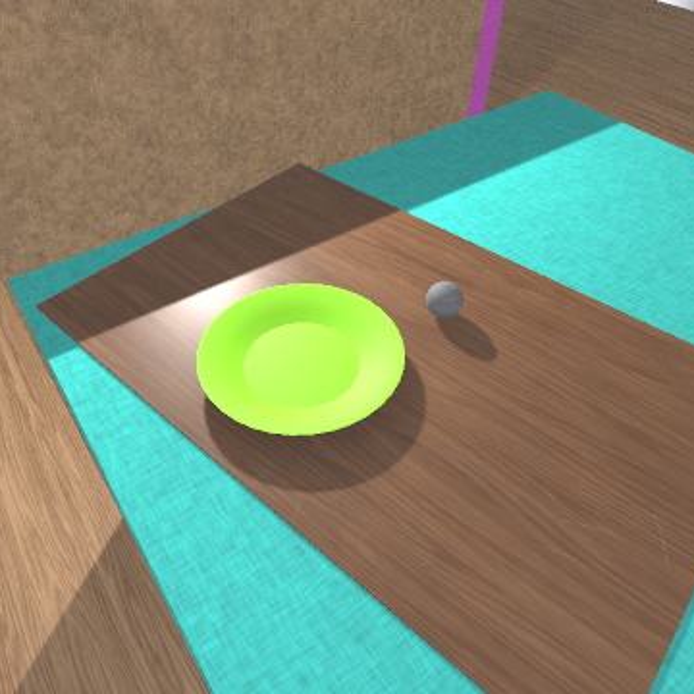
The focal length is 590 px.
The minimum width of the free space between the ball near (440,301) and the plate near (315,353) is 1.9 inches.
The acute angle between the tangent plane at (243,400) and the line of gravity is 67 degrees.
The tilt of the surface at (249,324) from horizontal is 23 degrees.
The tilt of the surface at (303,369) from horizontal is 0 degrees.
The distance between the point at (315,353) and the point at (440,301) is 5.6 inches.
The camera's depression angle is 46 degrees.
